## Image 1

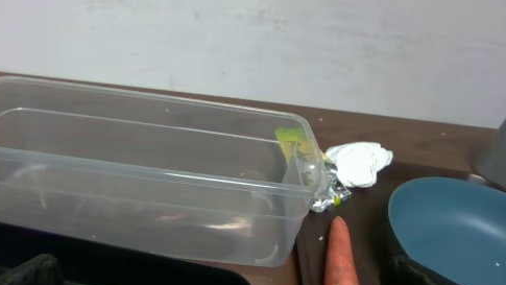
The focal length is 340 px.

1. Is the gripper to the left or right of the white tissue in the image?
Left
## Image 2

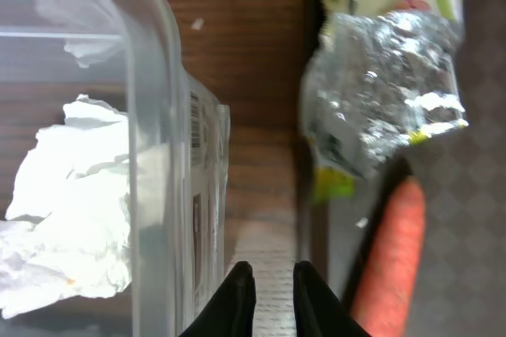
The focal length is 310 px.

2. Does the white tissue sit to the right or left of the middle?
Left
